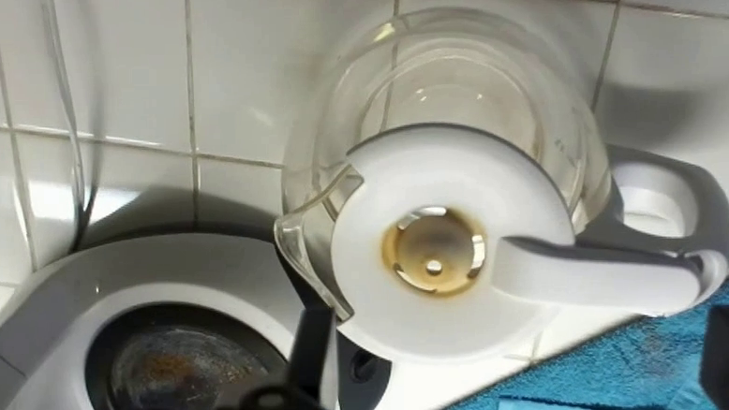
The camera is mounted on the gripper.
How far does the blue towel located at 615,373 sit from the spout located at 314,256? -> about 253 millimeters
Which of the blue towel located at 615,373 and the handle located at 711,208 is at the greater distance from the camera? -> the blue towel
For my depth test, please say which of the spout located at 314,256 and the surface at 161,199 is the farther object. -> the surface at 161,199
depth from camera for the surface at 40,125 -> about 427 millimeters
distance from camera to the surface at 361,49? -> about 371 millimeters
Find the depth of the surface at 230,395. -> about 419 millimeters
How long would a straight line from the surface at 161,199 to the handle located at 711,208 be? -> about 310 millimeters
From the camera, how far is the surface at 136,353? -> about 417 millimeters
